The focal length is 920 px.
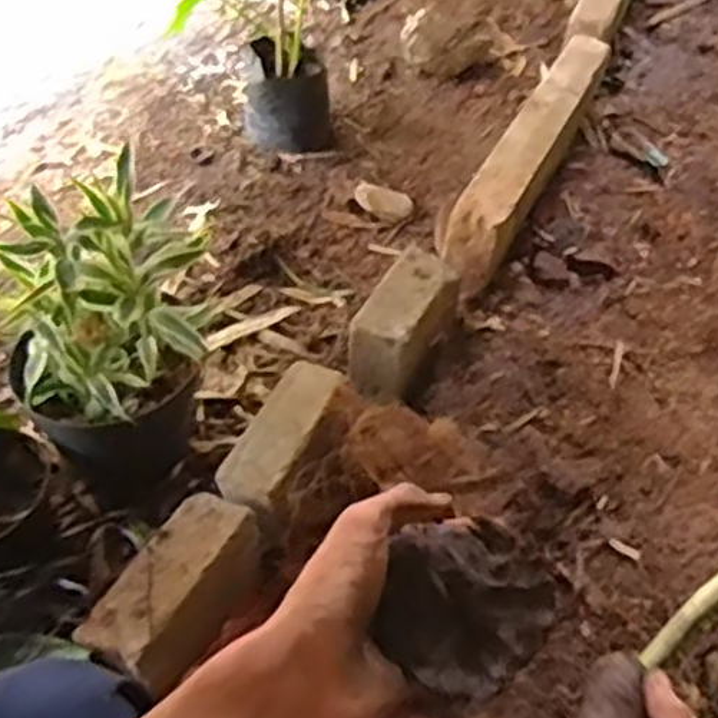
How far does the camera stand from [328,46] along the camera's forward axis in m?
1.743

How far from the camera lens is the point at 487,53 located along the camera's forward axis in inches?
69.72

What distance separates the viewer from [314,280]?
1.376 m

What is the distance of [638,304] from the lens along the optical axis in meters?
1.341

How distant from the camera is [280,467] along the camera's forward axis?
101.6cm

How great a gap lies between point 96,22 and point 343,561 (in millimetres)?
1819

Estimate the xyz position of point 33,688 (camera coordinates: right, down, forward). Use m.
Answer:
(-0.151, 0.147, 0.476)

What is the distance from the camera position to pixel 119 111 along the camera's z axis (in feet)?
5.172

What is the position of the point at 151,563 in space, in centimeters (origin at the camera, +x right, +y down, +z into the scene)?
(-19.4, 18.1, 93.1)

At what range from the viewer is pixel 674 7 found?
6.032 ft

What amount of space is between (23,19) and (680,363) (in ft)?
4.931

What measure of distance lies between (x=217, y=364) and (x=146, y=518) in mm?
217

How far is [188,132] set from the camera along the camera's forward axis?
5.118ft

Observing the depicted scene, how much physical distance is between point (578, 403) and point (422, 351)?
0.743 feet

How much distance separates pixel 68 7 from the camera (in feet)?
6.371

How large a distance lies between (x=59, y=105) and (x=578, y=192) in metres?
0.920

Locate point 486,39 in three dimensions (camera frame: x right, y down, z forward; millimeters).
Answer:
(266, -668, 1814)

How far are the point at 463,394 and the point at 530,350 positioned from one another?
0.442 feet
